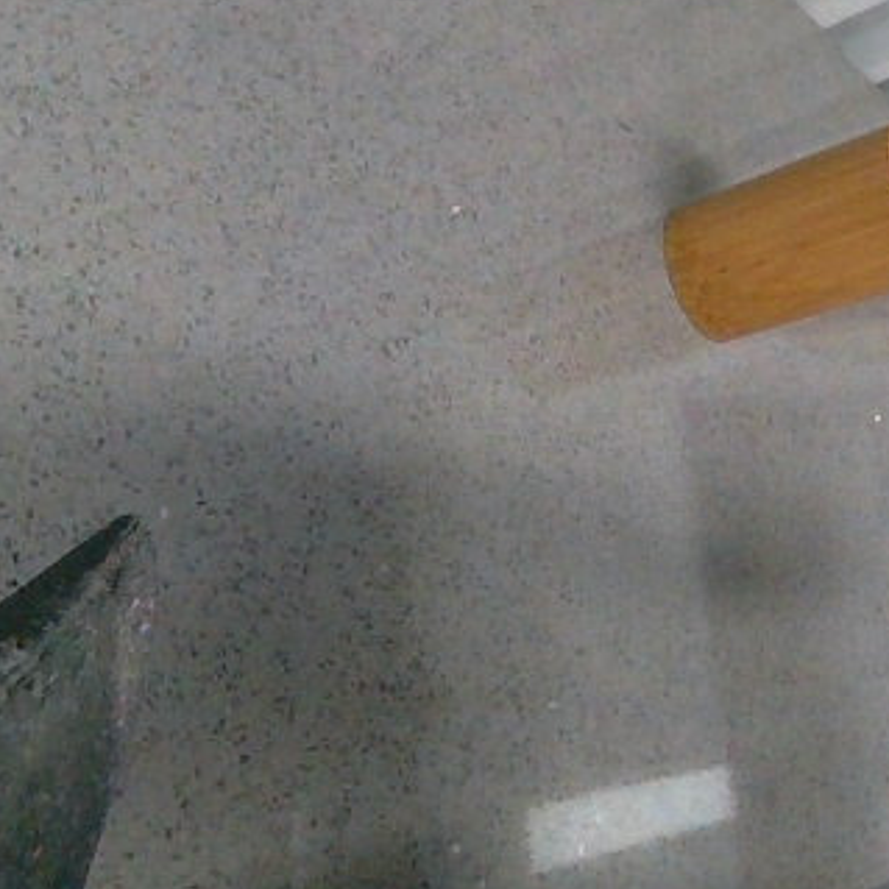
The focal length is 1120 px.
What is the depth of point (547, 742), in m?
0.411
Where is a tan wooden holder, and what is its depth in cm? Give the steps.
Location: (820, 235)
Endpoints: (786, 169), (831, 306)
Apparent span = √((831 - 786)² + (306 - 169)²) = 144 px
True span ≈ 7.2 cm
Depth = focal length · true span / apparent span = 1120 · 7.2 / 144 = 56.0 cm
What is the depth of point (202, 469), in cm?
32.5
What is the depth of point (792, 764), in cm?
54.7
